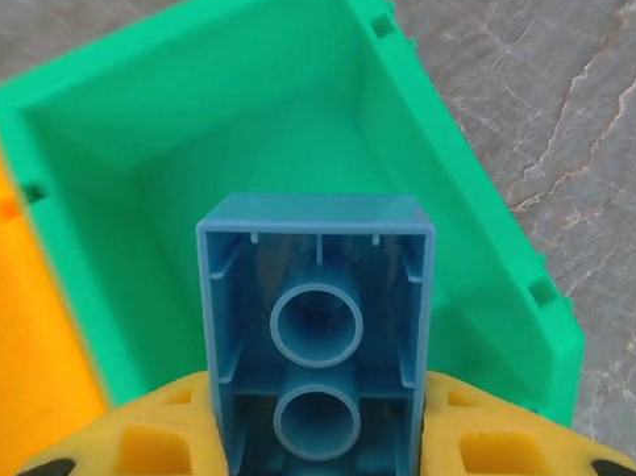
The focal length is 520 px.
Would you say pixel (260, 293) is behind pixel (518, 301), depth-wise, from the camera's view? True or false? false
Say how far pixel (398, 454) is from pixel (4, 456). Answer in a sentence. The distance is about 0.201 m.
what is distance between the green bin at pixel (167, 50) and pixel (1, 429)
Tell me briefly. Approximately 0.170 m.
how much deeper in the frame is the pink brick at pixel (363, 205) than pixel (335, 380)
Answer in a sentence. I can't tell, because I don't see any pink brick.
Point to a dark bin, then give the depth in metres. There isn't a dark bin in this view.
